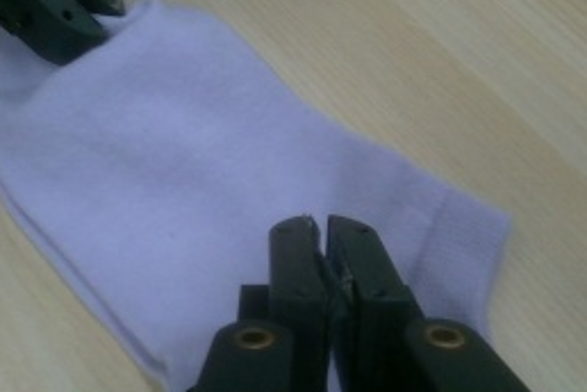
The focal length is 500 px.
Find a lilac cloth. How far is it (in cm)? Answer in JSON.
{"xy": [158, 149], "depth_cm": 13.2}
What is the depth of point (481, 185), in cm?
14.2
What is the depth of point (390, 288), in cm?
7.2
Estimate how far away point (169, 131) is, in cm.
13.5
